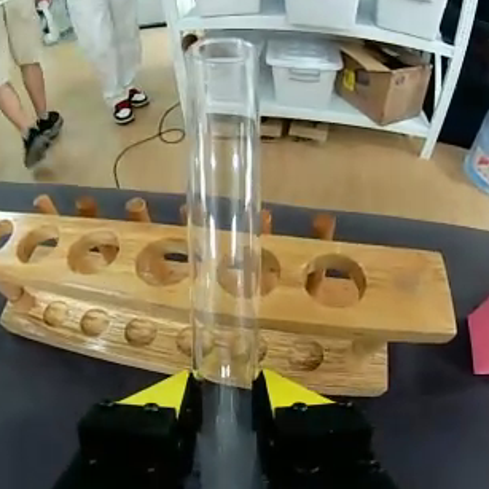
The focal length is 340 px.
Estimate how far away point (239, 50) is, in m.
0.099
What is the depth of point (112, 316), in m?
0.183
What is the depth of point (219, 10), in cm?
102.2
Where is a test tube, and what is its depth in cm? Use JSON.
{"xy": [222, 118], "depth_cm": 10.0}
